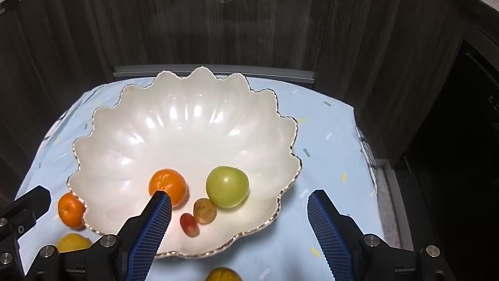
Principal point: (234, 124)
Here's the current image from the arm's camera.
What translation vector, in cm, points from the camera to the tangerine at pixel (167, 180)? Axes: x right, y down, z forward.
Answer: (-8.0, 5.5, 25.0)
